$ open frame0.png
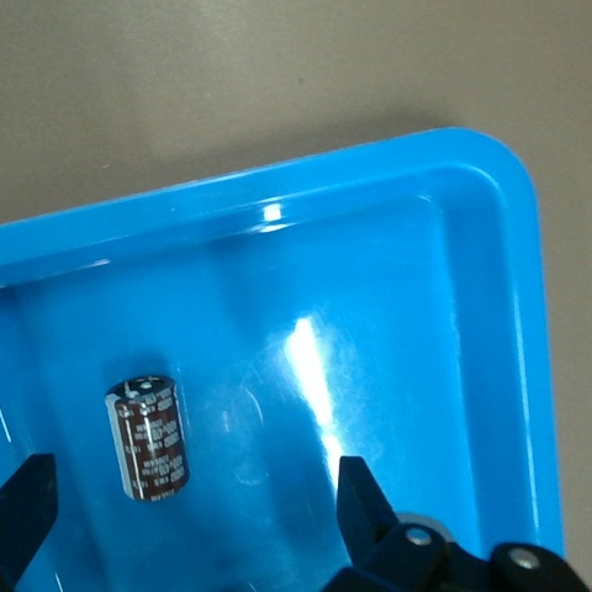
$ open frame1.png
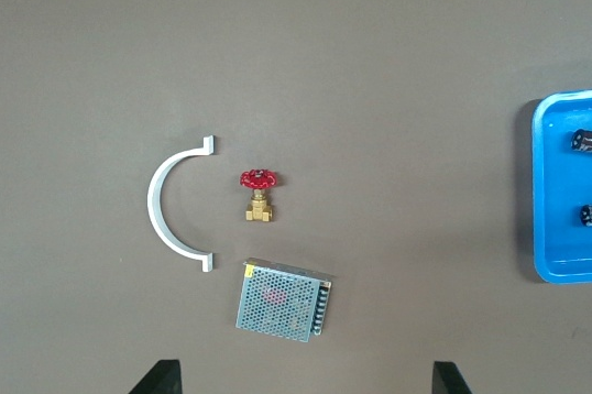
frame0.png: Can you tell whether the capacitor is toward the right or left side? Left
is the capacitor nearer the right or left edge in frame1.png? Right
